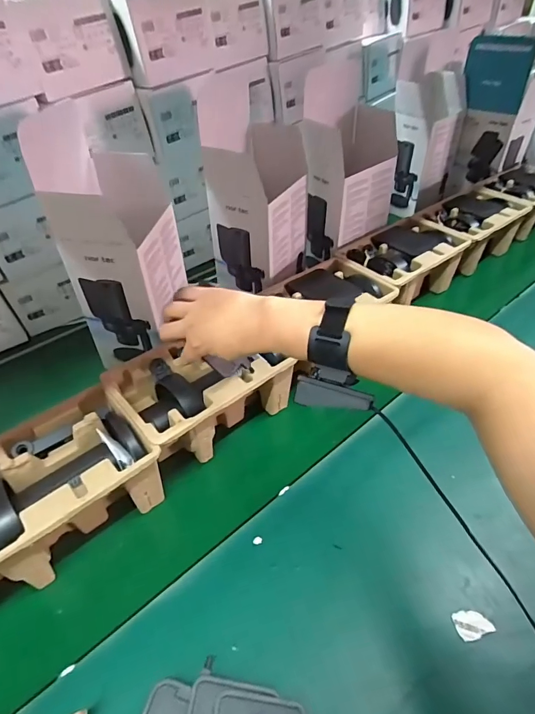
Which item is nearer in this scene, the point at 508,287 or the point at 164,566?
the point at 164,566

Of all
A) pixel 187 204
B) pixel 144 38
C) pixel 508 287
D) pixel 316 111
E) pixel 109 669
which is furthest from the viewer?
pixel 508 287

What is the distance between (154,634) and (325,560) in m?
0.191

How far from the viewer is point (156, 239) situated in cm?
57.5

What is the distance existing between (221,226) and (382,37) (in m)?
0.743

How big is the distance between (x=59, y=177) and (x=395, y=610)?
64.1 cm

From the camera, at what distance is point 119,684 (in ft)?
1.225

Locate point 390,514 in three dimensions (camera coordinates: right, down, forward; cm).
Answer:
(14.4, 18.3, 47.3)

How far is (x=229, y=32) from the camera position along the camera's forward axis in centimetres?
72.5

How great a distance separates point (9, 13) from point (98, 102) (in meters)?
0.139

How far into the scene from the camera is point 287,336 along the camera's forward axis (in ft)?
1.173

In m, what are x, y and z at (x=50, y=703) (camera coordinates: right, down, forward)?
(-0.194, 0.311, 0.365)

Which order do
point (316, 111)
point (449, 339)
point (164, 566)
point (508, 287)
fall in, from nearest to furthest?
1. point (449, 339)
2. point (164, 566)
3. point (316, 111)
4. point (508, 287)

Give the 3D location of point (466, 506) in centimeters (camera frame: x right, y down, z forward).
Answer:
(23.7, 17.8, 48.4)

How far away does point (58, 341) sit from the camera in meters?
0.761

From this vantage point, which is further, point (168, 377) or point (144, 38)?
point (144, 38)

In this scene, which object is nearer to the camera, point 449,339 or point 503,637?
point 449,339

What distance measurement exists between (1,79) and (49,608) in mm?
657

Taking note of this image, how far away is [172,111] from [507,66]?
795mm

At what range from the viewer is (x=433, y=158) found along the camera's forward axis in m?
0.999

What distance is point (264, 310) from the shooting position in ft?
1.206

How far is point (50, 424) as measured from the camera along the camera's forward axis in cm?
48.7

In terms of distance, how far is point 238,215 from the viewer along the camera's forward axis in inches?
25.80
